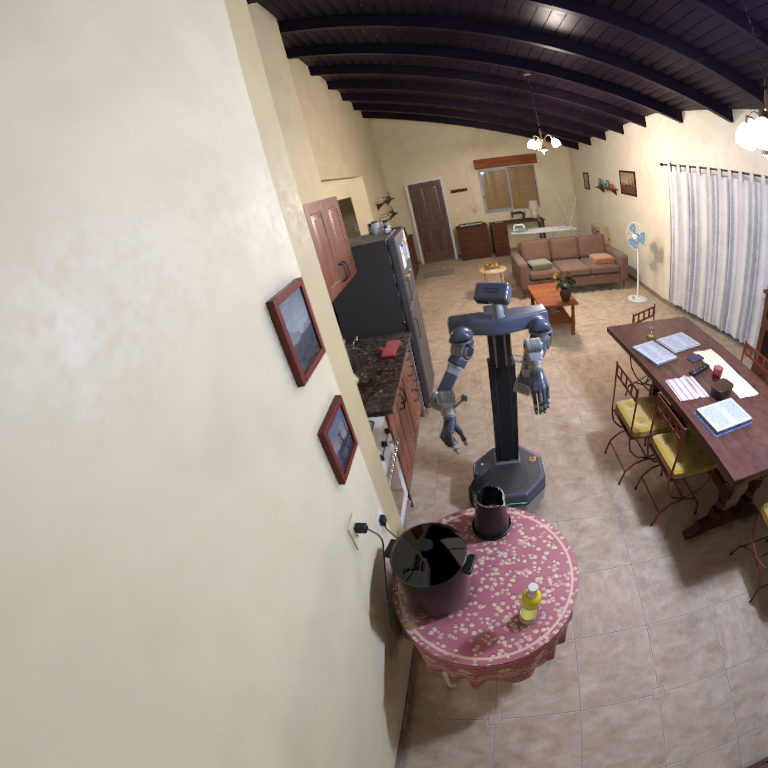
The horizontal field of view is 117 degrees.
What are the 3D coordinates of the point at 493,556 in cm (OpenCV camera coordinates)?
(46.9, 73.9, 144.5)

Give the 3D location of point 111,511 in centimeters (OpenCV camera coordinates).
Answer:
(-34.4, 16.1, 36.7)

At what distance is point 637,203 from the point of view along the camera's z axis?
4523mm

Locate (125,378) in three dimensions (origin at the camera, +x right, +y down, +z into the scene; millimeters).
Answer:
(-349, -7, 424)

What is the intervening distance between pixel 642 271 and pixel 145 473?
22.175ft

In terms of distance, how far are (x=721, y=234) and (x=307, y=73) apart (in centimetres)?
559.9

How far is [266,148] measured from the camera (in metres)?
0.837

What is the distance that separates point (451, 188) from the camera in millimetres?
7933

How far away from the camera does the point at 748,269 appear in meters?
2.605

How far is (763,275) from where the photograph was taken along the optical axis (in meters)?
2.383

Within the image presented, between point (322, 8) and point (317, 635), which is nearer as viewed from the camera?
point (317, 635)

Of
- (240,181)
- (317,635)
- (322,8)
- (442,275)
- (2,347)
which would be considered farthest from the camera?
(442,275)

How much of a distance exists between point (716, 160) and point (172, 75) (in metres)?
5.076

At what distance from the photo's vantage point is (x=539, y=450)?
9.307 feet

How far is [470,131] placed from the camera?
23.311 feet

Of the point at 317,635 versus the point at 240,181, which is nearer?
the point at 240,181

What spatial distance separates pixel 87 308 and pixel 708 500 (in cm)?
320.1

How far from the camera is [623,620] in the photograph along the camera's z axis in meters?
1.490

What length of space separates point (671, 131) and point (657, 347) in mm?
3453

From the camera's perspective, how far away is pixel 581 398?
3.233 meters

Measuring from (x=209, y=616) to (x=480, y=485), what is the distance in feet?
4.041

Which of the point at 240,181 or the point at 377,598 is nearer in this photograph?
the point at 240,181

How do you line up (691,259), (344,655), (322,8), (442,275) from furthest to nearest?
(442,275), (691,259), (322,8), (344,655)
